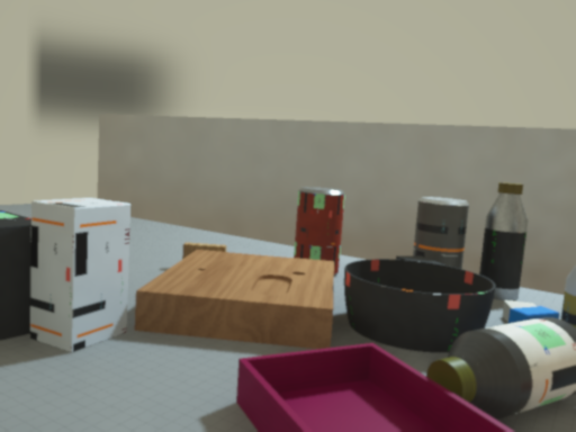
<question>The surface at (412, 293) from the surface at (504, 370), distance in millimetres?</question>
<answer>132 millimetres</answer>
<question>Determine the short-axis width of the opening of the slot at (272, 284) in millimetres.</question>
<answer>36 millimetres</answer>
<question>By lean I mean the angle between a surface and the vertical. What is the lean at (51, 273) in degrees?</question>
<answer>0°</answer>
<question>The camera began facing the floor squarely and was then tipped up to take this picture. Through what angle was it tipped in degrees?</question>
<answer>83°</answer>
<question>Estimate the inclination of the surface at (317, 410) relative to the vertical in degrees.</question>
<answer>90°</answer>
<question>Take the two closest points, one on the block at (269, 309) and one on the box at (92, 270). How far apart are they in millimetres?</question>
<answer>9 millimetres</answer>
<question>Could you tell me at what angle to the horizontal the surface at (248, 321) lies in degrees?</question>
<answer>90°</answer>
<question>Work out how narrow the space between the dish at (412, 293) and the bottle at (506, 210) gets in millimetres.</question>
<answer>125 millimetres</answer>
